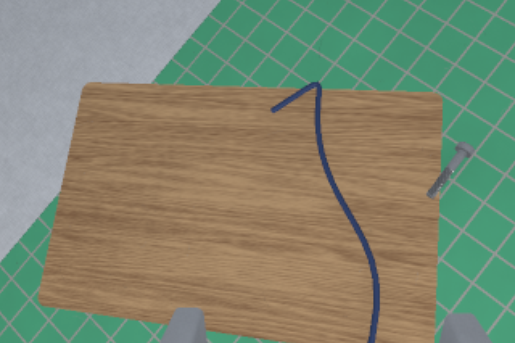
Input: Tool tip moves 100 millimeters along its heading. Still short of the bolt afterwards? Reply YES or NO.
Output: YES.
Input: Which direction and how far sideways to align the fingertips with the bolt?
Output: 126 millimeters to the right.
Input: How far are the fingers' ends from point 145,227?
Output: 292 millimeters.
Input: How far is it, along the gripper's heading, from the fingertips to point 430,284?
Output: 169 millimeters.
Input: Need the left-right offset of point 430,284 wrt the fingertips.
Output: 108 millimeters to the right.
